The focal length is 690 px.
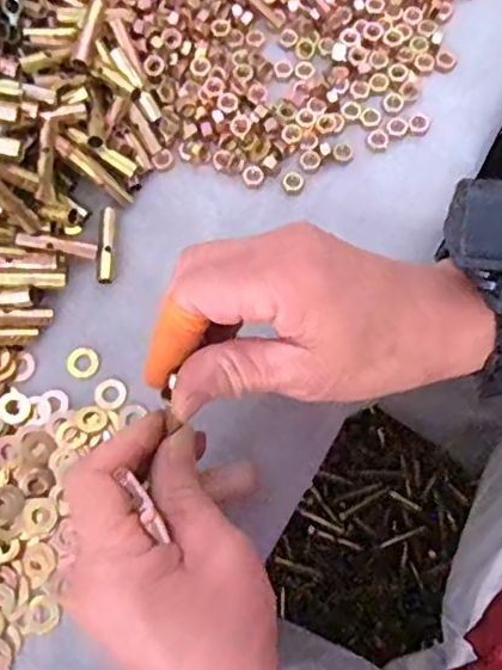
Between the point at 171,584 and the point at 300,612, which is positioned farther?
the point at 300,612

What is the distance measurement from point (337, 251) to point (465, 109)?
0.185 metres

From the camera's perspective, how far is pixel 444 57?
40.8cm

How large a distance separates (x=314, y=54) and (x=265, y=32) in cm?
3.3

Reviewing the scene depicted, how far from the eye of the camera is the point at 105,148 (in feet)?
1.240

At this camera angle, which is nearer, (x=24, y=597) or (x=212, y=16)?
(x=24, y=597)

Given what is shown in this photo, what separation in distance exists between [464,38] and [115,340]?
0.909 ft

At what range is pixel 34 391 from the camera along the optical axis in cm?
35.9

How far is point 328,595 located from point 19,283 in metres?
0.424

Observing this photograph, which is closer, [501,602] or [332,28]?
[501,602]

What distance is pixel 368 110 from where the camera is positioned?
40.2 centimetres

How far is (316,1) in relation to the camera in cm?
41.2

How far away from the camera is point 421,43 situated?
0.411m

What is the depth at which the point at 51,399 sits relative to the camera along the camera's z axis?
358 mm

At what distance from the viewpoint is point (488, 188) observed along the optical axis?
25.9cm

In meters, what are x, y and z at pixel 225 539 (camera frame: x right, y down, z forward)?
(-0.010, 0.081, 0.275)

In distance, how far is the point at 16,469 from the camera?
1.124 feet

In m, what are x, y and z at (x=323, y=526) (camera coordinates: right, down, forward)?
(0.067, 0.179, 0.649)

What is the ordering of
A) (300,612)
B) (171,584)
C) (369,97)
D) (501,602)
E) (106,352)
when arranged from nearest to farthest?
(171,584) < (501,602) < (106,352) < (369,97) < (300,612)

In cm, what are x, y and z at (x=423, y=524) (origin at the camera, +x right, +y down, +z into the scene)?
(16.1, 17.7, 64.8)

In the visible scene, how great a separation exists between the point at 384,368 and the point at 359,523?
412 millimetres

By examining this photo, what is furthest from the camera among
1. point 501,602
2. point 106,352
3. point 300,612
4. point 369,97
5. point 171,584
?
point 300,612

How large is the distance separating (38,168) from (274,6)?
0.589 ft
